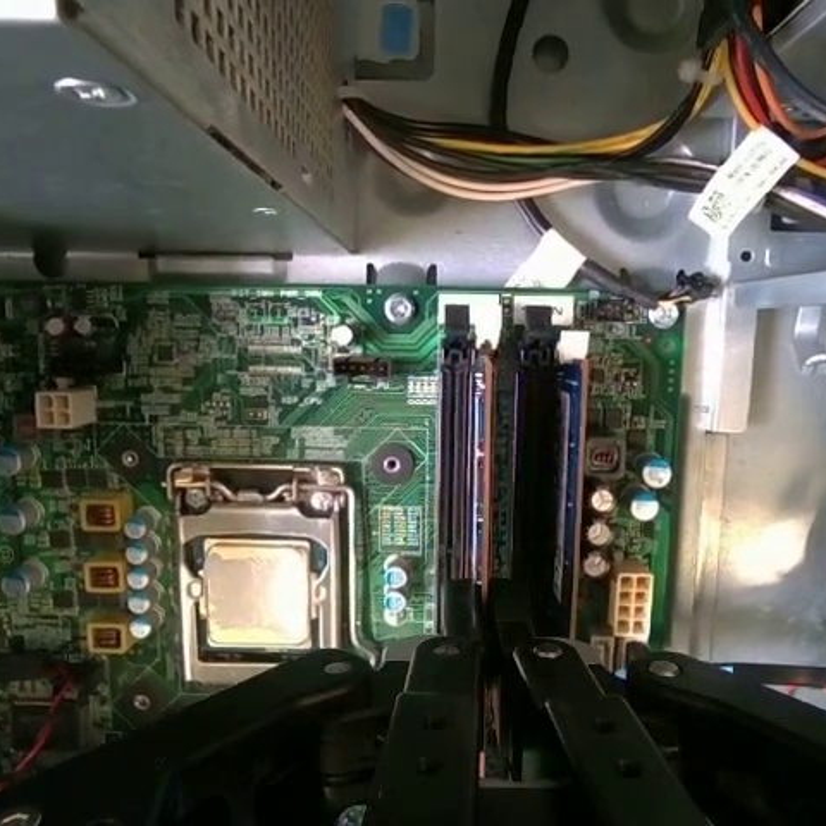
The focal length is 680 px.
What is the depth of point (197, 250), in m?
0.19
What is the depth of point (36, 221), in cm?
13.9
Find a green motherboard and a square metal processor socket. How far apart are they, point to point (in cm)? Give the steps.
Green motherboard: pixel (167, 489), depth ≈ 19.2 cm
Square metal processor socket: pixel (255, 577), depth ≈ 19.3 cm
Gap across the image ≈ 3.5 cm
Depth gap = 19.3 − 19.2 = 0.1 cm
Total distance = √(gap across the image² + depth gap²) = √(3.5² + 0.1²) = 3.5 cm
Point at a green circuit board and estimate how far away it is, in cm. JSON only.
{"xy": [245, 377], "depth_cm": 19.0}
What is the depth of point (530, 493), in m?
0.17
